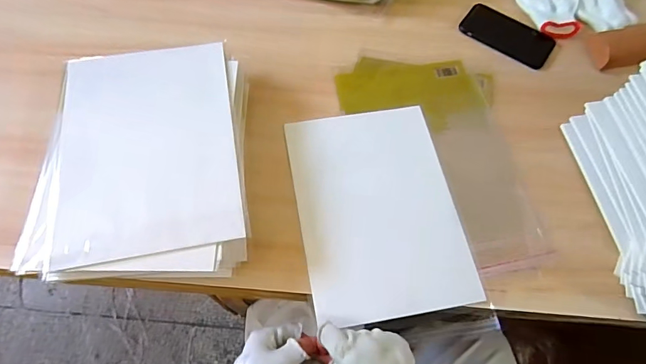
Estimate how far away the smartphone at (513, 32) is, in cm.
70.0
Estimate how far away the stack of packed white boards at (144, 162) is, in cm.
53.5
